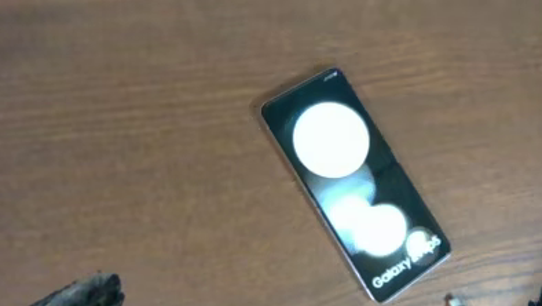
Question: How much does the phone seen at (383, 226) measure along its longest side (inches)? Leave out the unit.
Answer: 6.5

Question: Is the phone seen at (383, 226)'s width bigger than 1 inch? Write 1 for yes and 0 for no.
Answer: 1

Question: What's the distance from my viewpoint to the phone seen at (383, 226) (inches)? Leave out the unit.
Answer: 12.7

